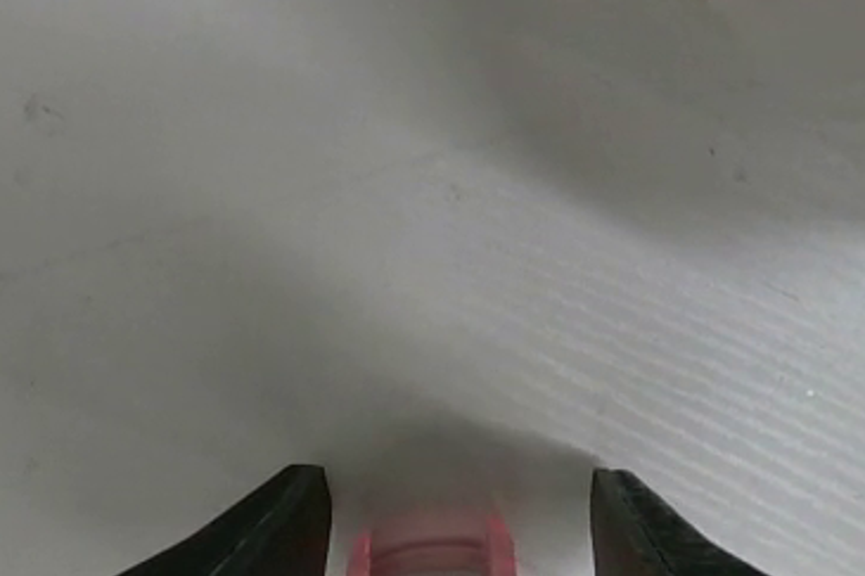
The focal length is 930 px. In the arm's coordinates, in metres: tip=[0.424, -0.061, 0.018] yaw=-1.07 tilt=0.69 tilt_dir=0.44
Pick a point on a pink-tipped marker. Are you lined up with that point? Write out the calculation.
Pink-tipped marker: pixel (430, 574)
Spot straight below the gripper: (455, 475)
Gap right in the picture ~ -0.005 m
Gap up in the picture ~ -0.015 m
Picture right, in the arm's axes = (cos(yaw), sin(yaw)) = (cos(-1.07), sin(-1.07)) = (0.480, -0.877)
Picture up, in the arm's axes = (-sin(yaw), cos(yaw)) = (0.877, 0.480)
Move = gap right * picture right + gap up * picture up = -0.005 * (0.480, -0.877) + (-0.015) * (0.877, 0.480) = (-0.016, -0.003) m
New position = tip + move = (0.424, -0.061) + (-0.016, -0.003) = (0.408, -0.064) m
Distance to move = sqrt((-0.016)**2 + (-0.003)**2) = 0.016 m
Lined up (within 0.02 m)? 0.016 < 0.02, so yes
